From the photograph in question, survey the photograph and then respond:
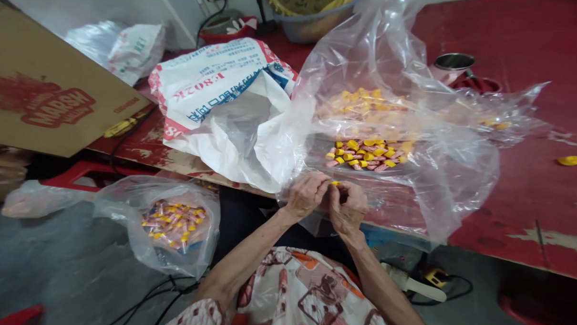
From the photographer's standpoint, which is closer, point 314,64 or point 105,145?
point 314,64

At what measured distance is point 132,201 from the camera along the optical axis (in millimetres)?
428

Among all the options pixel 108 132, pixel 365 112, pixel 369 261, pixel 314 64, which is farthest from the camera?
pixel 108 132

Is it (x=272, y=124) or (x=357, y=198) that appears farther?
(x=272, y=124)

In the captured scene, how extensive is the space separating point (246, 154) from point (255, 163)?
0.043 m

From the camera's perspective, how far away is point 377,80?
1.061 ft

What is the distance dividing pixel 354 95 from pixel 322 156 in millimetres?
278

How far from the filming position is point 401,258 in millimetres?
847

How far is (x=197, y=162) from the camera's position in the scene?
46.9 centimetres

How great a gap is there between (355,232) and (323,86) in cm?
50.4

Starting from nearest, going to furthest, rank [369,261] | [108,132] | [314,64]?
[369,261]
[314,64]
[108,132]

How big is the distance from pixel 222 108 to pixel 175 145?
0.212m

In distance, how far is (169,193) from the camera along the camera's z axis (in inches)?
16.84

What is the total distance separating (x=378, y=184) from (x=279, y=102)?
14.35 inches

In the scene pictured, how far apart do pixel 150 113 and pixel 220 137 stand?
527 mm

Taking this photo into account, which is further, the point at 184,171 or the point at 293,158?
the point at 184,171

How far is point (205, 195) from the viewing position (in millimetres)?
435

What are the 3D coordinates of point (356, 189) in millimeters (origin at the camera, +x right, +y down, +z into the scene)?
(139, 73, 326)

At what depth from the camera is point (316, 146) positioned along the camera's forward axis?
1.392ft

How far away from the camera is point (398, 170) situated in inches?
14.74

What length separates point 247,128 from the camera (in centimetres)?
49.0

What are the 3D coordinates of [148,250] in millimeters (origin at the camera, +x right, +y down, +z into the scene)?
(-372, 310, 361)

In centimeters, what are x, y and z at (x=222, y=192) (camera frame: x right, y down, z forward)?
(-22.9, 13.8, 48.8)
